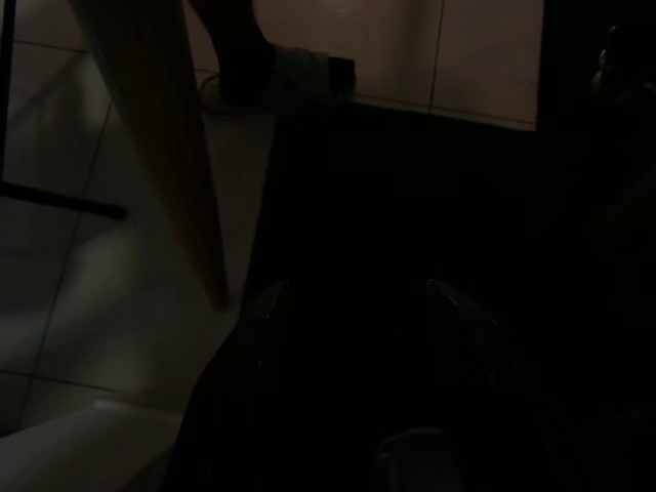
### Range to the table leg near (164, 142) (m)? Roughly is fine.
0.27 meters

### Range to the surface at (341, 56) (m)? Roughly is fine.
0.78 meters

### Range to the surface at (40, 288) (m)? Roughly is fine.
0.69 meters

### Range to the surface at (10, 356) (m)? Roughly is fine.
0.66 meters

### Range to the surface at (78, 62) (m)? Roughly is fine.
0.78 meters

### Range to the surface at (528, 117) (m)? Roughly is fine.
0.77 meters

